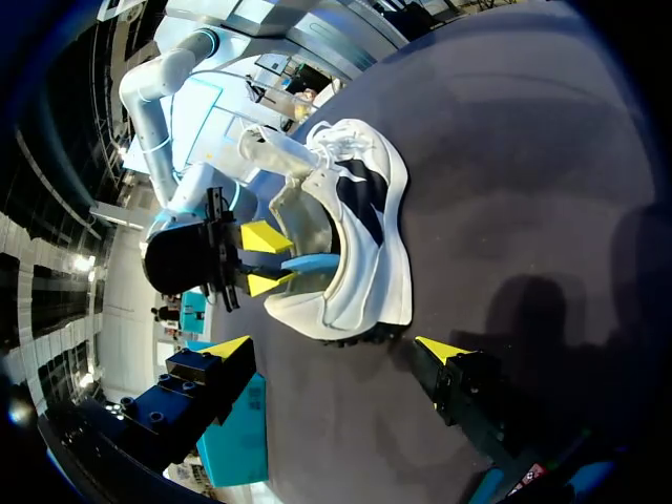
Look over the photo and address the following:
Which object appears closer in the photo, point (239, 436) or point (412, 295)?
point (412, 295)

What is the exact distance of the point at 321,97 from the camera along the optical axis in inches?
75.11

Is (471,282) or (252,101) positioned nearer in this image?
(471,282)

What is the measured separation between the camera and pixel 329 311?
158 millimetres

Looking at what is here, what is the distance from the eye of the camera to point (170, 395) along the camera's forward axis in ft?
0.147

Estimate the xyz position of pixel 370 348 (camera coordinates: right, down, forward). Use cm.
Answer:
(3.8, 9.7, 22.1)

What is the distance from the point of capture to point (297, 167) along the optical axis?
7.49 inches

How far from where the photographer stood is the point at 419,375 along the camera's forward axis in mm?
89

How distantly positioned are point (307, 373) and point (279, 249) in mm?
217

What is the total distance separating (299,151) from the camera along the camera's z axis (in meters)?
0.179

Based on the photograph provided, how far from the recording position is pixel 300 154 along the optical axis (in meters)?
0.180

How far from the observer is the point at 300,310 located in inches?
6.17

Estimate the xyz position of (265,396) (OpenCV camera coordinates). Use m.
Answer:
(-0.139, 0.280, 0.367)

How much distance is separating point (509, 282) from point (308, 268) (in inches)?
6.28

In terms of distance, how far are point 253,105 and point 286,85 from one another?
0.864 m

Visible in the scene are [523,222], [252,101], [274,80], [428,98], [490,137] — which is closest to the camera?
[523,222]

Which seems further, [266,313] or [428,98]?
[266,313]

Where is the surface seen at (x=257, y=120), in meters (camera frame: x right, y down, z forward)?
(-1.181, -2.112, 2.811)

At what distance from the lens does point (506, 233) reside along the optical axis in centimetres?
14.0

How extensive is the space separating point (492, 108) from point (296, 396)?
1.526 ft

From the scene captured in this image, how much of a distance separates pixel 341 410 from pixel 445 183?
0.281 metres

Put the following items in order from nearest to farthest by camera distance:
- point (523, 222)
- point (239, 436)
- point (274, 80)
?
point (523, 222)
point (239, 436)
point (274, 80)

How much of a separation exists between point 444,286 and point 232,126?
363.9 cm
